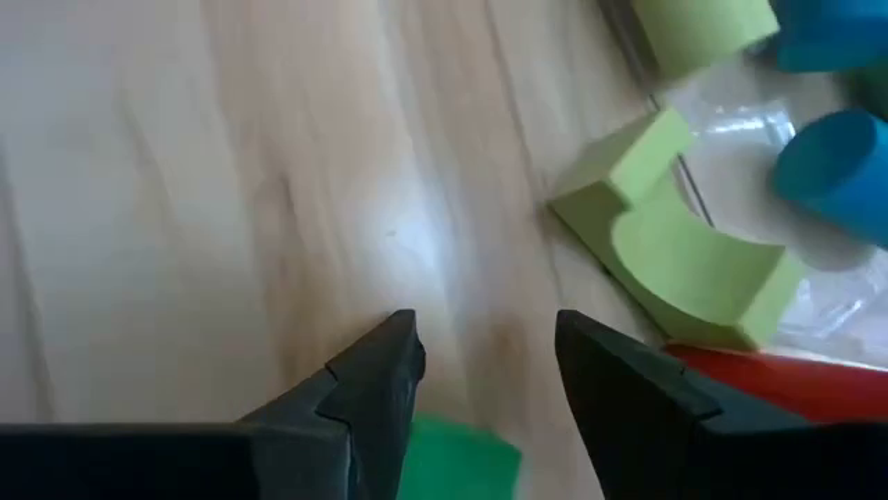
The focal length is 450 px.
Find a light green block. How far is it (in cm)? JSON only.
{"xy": [711, 282], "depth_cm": 11.5}
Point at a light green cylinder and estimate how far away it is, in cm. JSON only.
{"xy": [698, 29], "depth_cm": 12.1}
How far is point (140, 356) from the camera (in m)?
0.10
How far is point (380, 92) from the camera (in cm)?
12.0
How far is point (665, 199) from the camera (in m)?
0.13
